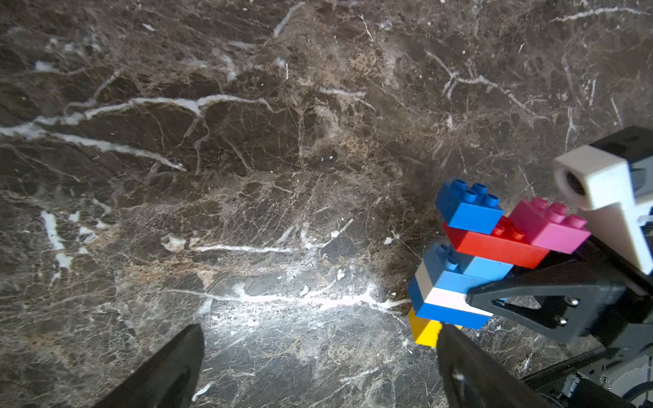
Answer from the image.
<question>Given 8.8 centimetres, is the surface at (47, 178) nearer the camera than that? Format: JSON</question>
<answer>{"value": false}</answer>
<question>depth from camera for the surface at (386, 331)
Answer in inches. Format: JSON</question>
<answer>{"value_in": 10.4}</answer>
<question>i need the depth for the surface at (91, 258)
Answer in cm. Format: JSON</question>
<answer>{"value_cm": 16.5}</answer>
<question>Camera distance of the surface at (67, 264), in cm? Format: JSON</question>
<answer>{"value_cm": 16.0}</answer>
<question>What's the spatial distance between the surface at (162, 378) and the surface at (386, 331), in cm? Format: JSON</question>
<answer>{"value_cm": 24.2}</answer>
